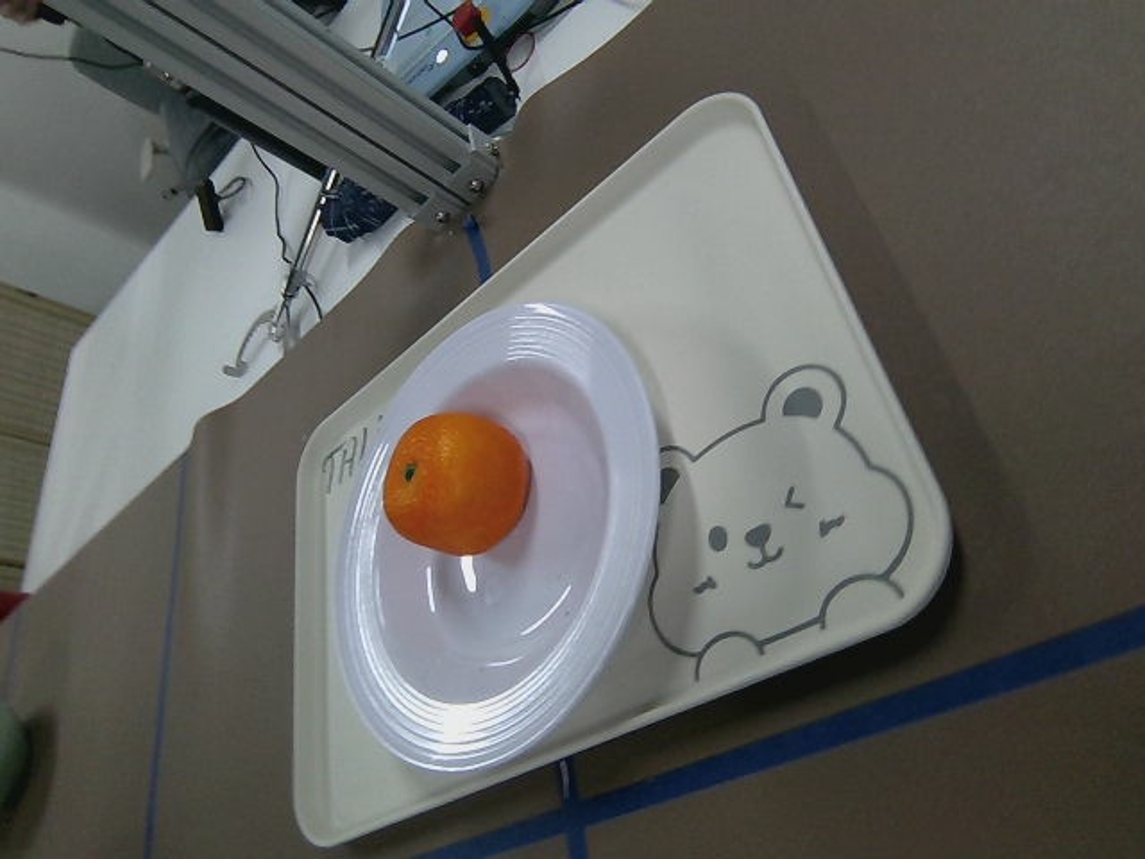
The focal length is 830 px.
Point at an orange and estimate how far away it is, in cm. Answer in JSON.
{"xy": [455, 491], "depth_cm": 38.5}
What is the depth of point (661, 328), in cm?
39.4
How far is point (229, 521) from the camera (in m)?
0.647
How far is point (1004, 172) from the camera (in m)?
0.300
